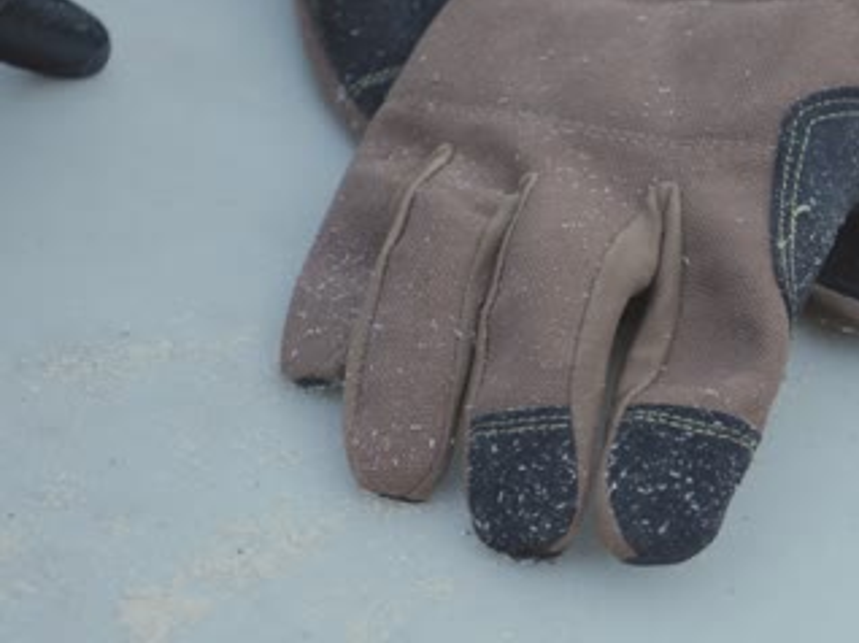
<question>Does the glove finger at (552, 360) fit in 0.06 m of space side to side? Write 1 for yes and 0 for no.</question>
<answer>1</answer>
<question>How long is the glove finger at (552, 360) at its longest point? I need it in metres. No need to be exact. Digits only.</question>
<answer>0.09</answer>
